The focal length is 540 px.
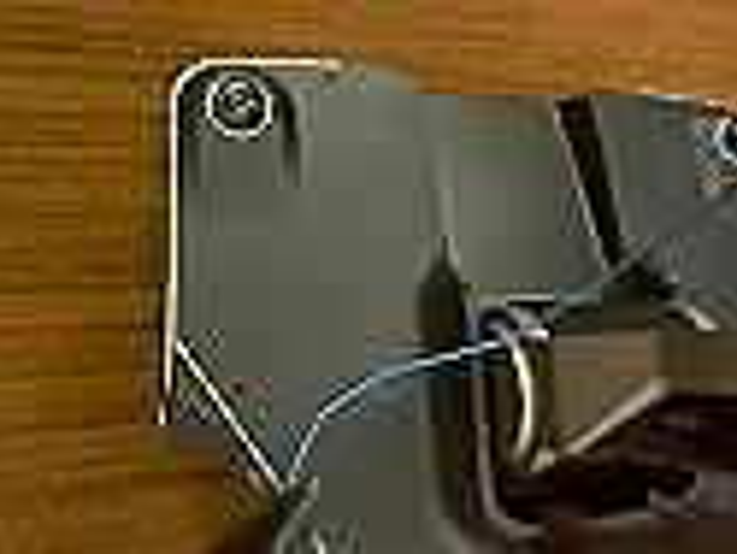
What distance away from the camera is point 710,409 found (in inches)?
12.74

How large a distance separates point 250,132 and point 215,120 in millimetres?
30

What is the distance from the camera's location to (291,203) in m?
0.457

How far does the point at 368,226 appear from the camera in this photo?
1.521 feet

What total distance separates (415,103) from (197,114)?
198 millimetres

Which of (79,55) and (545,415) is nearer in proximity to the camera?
(545,415)

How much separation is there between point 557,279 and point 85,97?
506 millimetres

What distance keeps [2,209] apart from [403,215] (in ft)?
1.302

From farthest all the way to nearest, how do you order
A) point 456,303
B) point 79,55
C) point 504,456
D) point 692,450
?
1. point 79,55
2. point 456,303
3. point 504,456
4. point 692,450

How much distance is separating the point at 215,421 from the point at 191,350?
0.056 m

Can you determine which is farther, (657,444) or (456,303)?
(456,303)

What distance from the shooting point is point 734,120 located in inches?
23.75

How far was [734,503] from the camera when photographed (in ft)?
1.600

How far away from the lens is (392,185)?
47.9cm

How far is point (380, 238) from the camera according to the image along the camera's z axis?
462 mm

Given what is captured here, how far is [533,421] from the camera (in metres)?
0.359

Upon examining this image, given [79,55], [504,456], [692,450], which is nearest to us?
[692,450]

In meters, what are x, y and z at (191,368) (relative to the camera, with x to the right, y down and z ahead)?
(-0.131, 0.068, 0.403)

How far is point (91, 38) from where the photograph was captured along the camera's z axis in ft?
1.830

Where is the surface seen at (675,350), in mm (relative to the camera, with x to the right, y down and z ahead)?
(166, 40, 283)

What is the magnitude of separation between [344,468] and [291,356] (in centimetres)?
9.3

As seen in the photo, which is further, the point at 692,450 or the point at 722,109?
the point at 722,109

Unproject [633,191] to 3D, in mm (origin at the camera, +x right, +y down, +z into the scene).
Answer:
(281, -91, 556)
